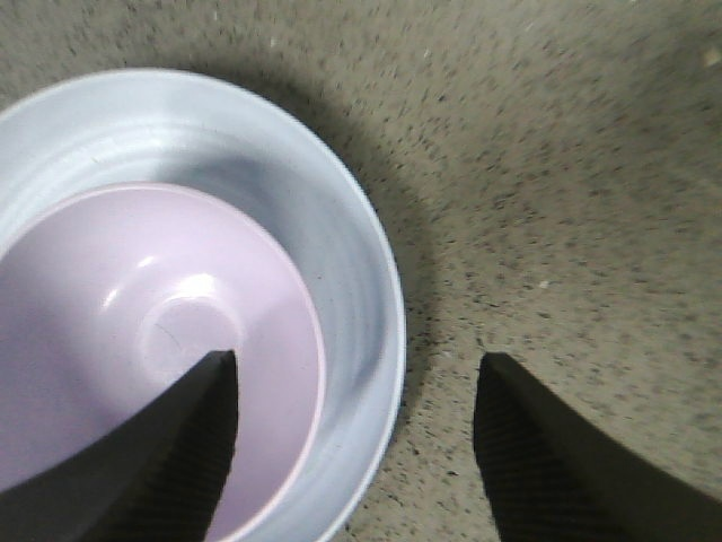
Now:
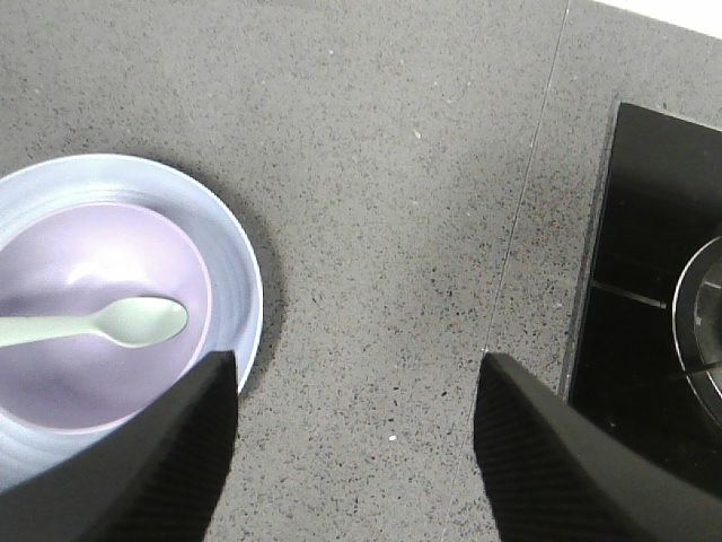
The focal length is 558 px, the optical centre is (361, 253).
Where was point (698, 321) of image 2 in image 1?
out of view
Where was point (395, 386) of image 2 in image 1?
hidden
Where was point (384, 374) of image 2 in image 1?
hidden
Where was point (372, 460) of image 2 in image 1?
out of view
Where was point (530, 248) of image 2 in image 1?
out of view
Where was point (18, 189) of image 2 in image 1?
[49, 117]
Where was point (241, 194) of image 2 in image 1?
[381, 147]
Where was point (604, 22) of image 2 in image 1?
out of view
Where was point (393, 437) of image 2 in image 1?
out of view
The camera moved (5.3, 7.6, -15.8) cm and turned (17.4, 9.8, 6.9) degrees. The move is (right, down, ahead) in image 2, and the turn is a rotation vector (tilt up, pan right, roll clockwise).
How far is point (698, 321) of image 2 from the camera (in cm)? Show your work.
In image 1: out of view, so can't triangulate
Depth ≈ 39.2 cm
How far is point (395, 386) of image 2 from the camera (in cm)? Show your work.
In image 1: hidden, so can't triangulate
Depth ≈ 37.2 cm
